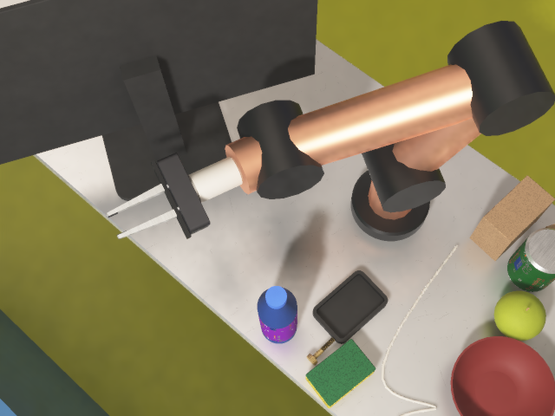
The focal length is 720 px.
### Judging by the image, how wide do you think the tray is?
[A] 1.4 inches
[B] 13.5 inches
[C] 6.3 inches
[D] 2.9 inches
D

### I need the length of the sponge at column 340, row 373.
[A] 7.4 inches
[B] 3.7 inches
B

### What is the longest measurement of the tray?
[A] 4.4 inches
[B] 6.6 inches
A

